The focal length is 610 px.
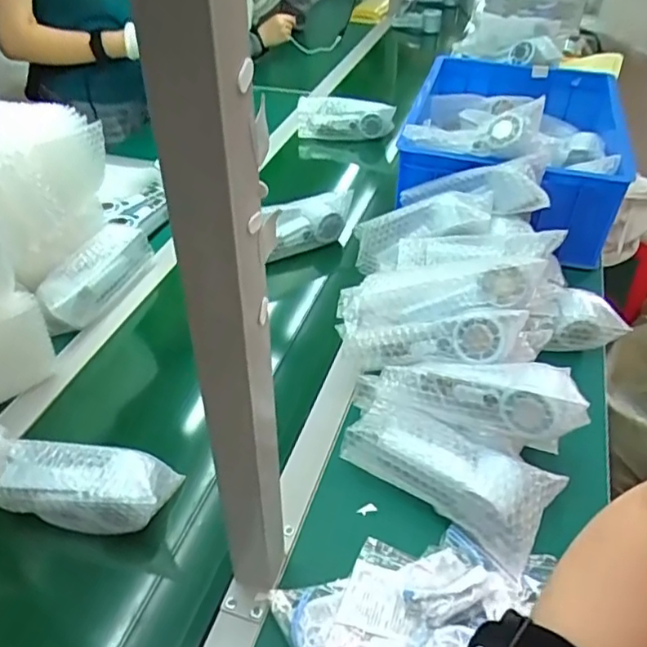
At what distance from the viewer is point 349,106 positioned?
1.248 m

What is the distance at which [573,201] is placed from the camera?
2.786 feet

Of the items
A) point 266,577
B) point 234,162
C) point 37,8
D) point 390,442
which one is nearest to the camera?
point 234,162

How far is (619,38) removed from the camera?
171.7 cm

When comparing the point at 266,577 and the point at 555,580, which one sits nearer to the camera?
the point at 555,580

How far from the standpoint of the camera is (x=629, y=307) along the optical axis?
150.3cm

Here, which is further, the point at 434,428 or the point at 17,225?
the point at 17,225

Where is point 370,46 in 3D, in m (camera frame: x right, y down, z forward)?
(0.146, -0.862, 1.892)

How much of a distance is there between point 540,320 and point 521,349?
10.7 centimetres

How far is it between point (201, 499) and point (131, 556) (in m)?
0.090

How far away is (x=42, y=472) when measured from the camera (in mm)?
596

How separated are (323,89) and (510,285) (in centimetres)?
158.4

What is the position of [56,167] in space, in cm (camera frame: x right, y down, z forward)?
(-37.1, -21.6, 84.4)

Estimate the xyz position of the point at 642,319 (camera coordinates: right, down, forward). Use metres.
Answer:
(0.711, -0.008, 1.353)

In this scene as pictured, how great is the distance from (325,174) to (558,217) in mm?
673

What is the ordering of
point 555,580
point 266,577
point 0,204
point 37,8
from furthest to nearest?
1. point 37,8
2. point 0,204
3. point 266,577
4. point 555,580

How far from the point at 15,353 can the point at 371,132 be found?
2.792 ft

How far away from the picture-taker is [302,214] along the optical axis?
964mm

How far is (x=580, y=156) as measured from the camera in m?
0.961

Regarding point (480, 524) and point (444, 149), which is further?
point (444, 149)

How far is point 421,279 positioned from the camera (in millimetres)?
713

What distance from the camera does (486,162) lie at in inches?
33.48

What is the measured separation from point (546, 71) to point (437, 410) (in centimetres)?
82.6
